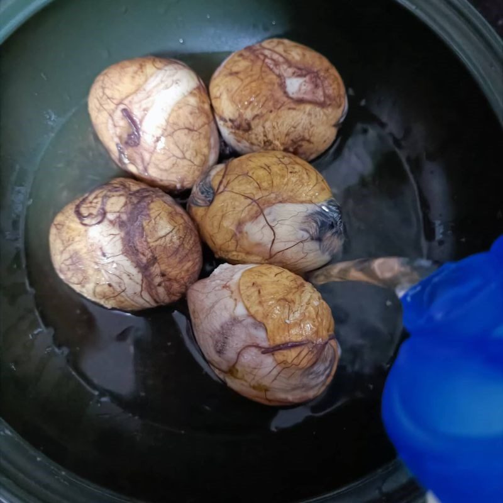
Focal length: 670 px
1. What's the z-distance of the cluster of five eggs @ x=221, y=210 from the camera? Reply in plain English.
The range from the camera to the cluster of five eggs @ x=221, y=210 is 0.238 m.
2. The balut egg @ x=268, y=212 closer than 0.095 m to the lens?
no
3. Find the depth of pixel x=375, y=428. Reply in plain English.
The z-distance from the camera to pixel x=375, y=428 is 0.259 m.
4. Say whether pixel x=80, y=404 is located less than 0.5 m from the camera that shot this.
yes
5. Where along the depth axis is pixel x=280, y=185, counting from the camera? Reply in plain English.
Pixel x=280, y=185 appears at a camera distance of 0.237 m.
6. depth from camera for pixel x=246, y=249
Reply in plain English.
The distance from the camera to pixel x=246, y=249 is 0.238 m.
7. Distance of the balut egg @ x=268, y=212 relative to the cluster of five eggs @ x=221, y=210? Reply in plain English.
The distance separating the cluster of five eggs @ x=221, y=210 and the balut egg @ x=268, y=212 is roughly 0.017 m.
